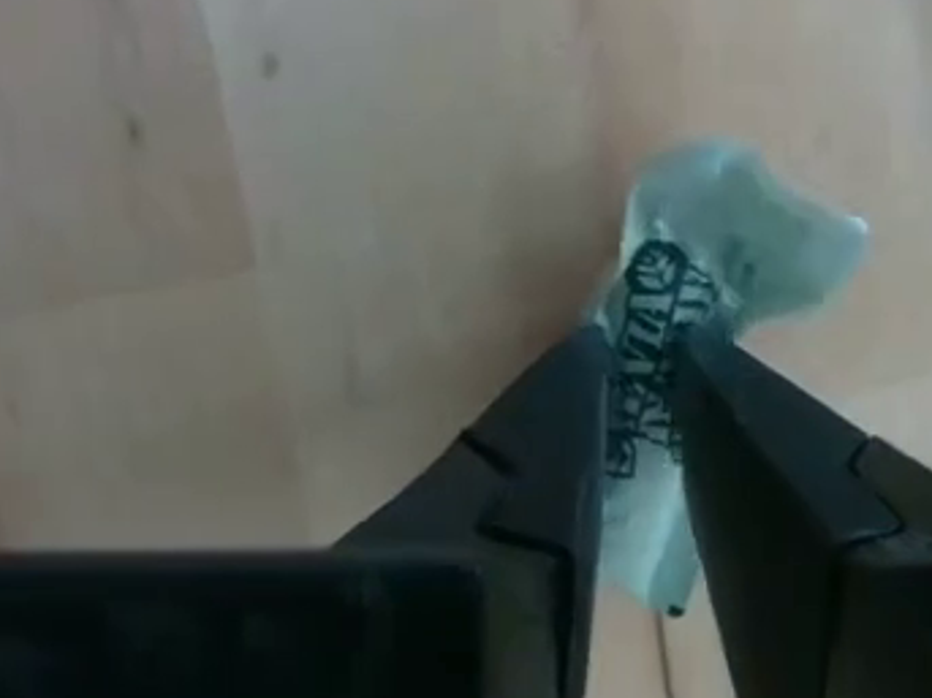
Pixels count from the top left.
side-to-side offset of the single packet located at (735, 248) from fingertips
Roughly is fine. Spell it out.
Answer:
right one centimetre
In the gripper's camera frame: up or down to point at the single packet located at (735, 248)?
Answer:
up
